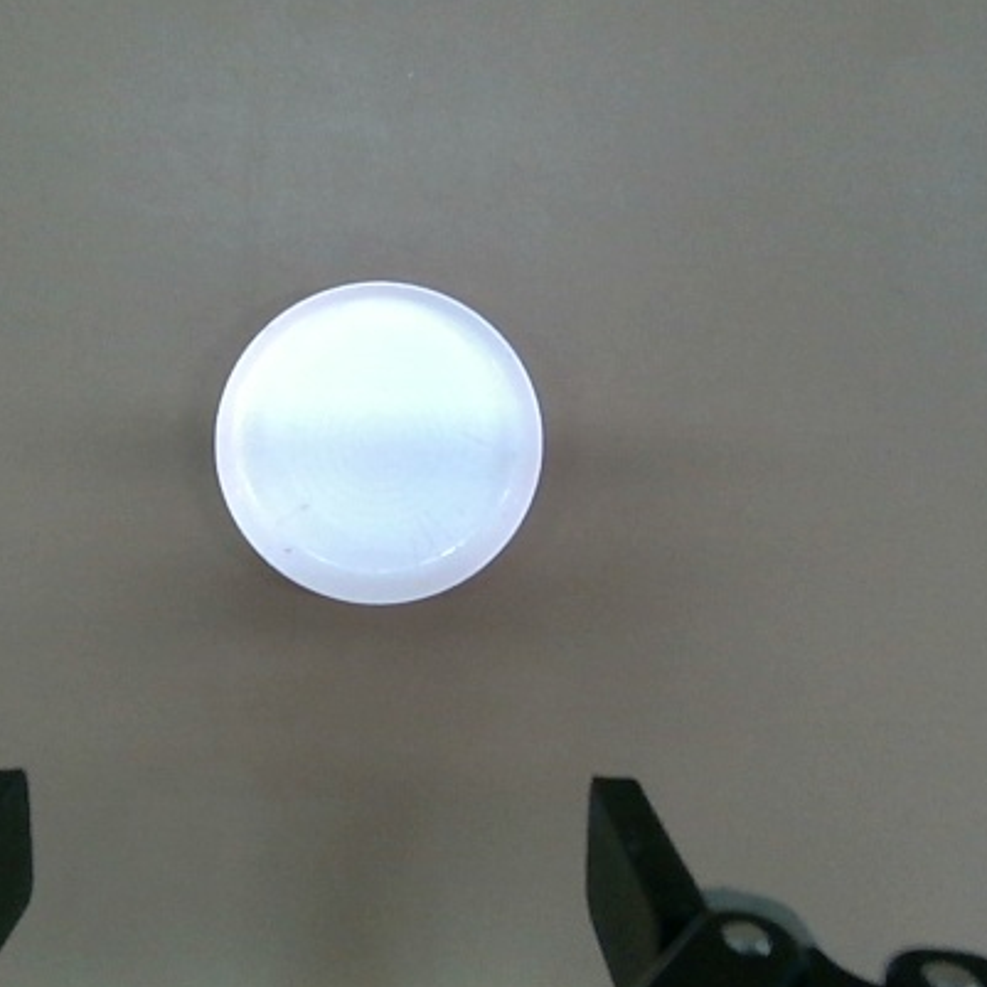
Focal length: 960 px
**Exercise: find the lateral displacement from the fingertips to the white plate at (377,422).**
right by 0.5 inches

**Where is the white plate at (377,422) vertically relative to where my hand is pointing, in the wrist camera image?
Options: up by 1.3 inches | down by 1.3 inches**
up by 1.3 inches

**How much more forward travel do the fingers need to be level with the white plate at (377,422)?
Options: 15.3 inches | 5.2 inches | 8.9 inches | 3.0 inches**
15.3 inches

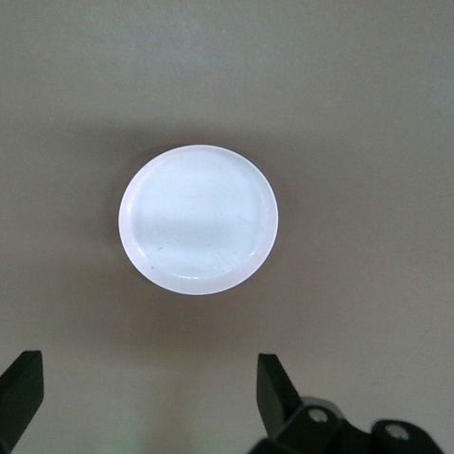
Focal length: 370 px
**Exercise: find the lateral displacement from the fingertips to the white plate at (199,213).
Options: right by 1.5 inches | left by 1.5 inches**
right by 1.5 inches

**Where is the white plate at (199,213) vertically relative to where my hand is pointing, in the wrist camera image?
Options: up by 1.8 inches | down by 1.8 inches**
up by 1.8 inches

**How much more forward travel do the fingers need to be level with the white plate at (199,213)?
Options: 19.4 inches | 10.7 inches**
10.7 inches

